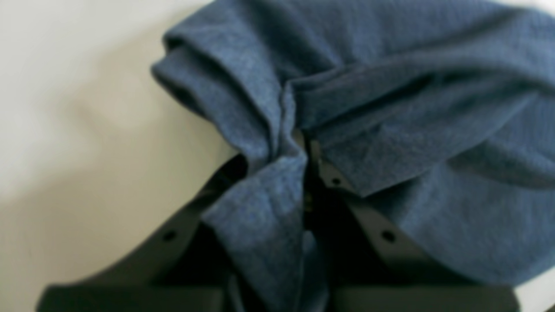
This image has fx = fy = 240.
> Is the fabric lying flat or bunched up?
Bunched up
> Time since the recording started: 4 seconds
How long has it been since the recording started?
It has been 4 seconds since the recording started.
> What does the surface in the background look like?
It is a plain, pale, off-white surface.
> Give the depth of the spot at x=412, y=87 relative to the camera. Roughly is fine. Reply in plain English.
0.12 m.
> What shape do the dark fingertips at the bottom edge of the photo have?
Tapered, narrowing towards the tip
